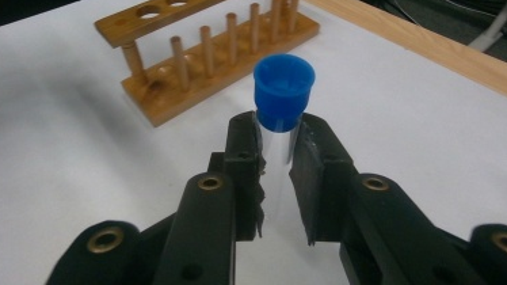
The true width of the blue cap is 0.012 m.
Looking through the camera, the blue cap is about 0.065 m away.
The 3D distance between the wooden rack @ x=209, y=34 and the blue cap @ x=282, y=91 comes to 0.218 m.
